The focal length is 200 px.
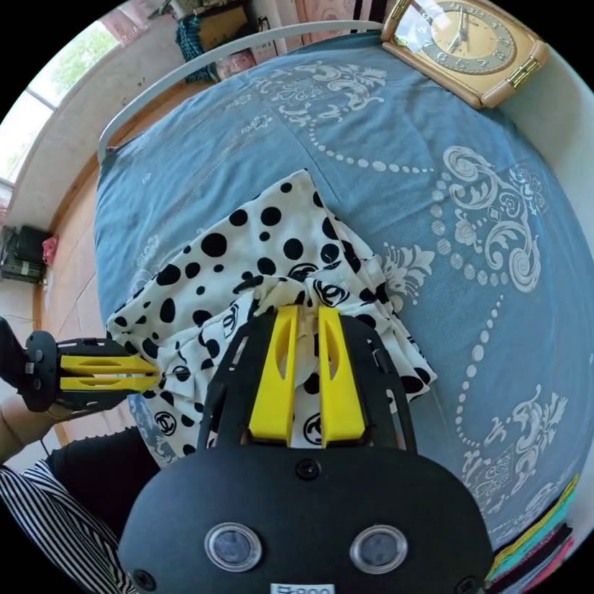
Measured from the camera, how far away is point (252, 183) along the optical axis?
265 mm

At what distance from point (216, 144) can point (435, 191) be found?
1.197 feet

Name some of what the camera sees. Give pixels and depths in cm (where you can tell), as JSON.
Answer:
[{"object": "vest", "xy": [249, 265], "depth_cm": 21.7}, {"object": "striped sleeve", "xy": [40, 517]}, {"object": "clock", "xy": [464, 39]}]

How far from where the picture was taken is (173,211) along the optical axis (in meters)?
0.284

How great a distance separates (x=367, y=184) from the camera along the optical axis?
0.237m

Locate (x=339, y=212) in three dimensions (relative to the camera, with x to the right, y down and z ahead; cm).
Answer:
(5.2, -10.6, 23.7)

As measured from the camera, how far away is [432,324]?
0.202 meters

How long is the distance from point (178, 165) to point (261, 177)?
19.3 cm

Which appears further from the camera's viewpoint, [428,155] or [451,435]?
[428,155]

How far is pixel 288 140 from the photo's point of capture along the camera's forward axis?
26.7 centimetres

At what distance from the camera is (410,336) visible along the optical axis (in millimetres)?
193

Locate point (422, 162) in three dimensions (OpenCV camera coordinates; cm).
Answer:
(18.0, -20.3, 22.6)

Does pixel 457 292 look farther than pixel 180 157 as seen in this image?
No

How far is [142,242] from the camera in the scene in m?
0.288

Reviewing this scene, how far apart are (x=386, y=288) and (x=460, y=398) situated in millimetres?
175

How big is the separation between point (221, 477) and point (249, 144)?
1.277ft

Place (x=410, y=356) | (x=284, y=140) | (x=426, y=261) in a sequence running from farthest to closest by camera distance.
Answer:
(x=284, y=140) → (x=426, y=261) → (x=410, y=356)

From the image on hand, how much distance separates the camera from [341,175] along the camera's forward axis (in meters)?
0.245
